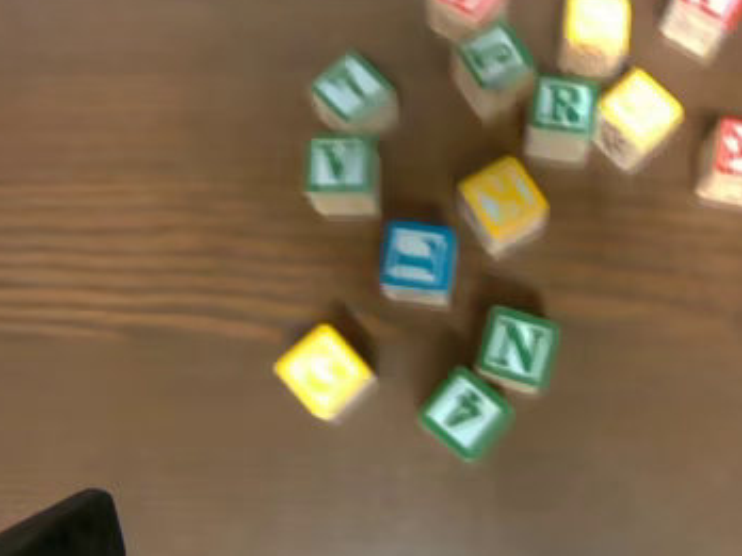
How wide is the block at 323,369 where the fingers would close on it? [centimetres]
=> 3.0 cm
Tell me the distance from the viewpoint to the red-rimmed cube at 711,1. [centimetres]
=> 34.0 cm
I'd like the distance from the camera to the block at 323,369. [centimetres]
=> 29.9 cm
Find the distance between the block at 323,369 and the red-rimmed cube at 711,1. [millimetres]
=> 258 mm
